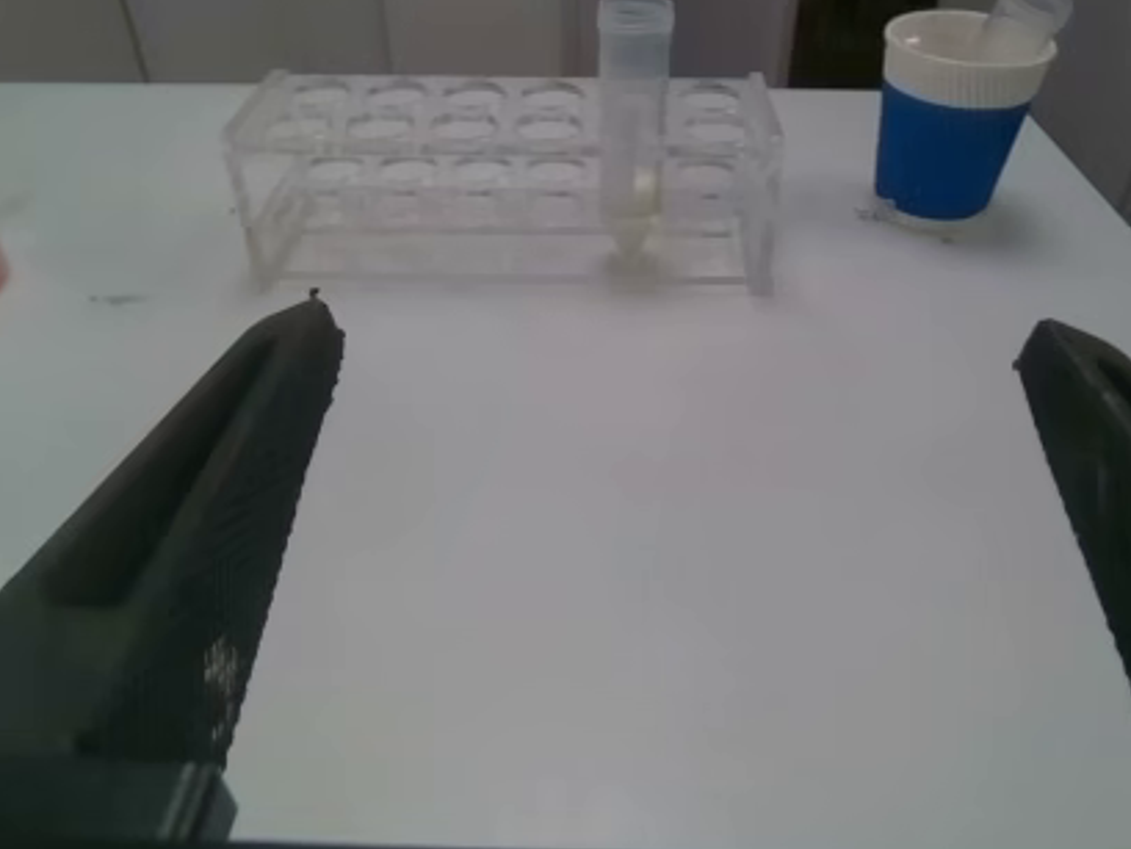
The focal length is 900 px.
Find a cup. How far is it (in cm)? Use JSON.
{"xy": [958, 81], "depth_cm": 40.2}
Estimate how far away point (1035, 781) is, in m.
0.240
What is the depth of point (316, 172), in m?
0.411
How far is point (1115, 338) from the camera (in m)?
0.386
